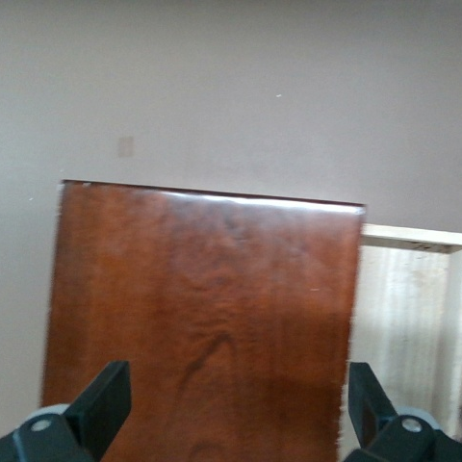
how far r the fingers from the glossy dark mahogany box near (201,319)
About 14.6 cm.
